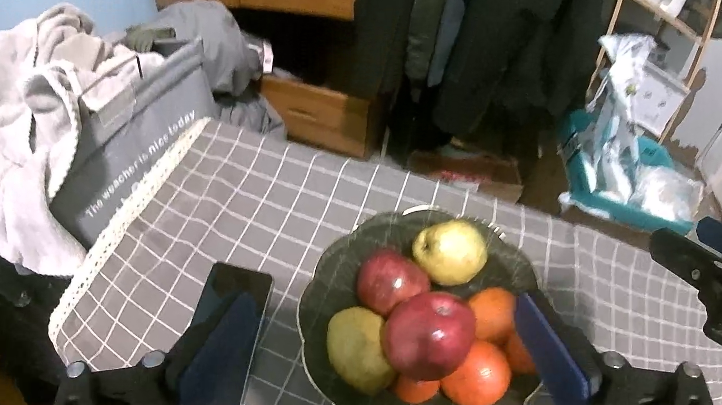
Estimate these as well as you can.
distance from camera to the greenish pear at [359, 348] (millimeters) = 242
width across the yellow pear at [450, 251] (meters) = 0.07
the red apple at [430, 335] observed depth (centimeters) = 21
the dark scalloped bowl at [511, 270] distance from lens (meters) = 0.33
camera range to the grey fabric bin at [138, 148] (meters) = 0.35
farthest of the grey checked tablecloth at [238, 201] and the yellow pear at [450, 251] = grey checked tablecloth
